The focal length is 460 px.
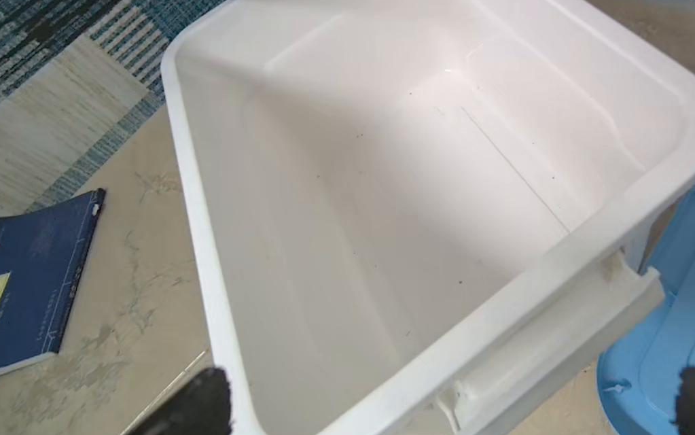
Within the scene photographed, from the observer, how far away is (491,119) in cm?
40.5

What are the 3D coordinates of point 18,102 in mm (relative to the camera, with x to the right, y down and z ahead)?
(-396, -142, 665)

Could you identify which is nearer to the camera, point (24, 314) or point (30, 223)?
point (24, 314)

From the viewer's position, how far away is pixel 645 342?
0.919ft

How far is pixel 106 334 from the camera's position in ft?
1.749

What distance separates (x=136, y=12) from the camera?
27.04 inches

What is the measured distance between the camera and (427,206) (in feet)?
1.329

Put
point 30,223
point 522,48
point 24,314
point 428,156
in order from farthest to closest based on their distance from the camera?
point 30,223 > point 24,314 > point 428,156 > point 522,48

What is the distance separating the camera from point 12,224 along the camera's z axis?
0.664 m

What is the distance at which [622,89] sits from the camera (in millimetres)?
204

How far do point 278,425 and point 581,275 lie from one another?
0.130 m

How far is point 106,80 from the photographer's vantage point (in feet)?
2.320

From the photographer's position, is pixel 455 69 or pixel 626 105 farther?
pixel 455 69

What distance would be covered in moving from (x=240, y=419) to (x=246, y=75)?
0.276 meters

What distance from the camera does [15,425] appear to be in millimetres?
535

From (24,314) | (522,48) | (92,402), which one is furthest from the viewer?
(24,314)

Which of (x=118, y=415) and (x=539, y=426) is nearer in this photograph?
(x=539, y=426)

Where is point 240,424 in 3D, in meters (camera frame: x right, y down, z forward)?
(-0.037, 0.072, 0.204)

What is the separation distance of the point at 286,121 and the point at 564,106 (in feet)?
0.844

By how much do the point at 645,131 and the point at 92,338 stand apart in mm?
531

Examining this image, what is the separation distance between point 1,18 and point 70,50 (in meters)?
0.071

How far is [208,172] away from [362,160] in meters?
0.193

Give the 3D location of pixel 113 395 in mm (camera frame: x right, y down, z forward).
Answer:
(-195, 139, 492)
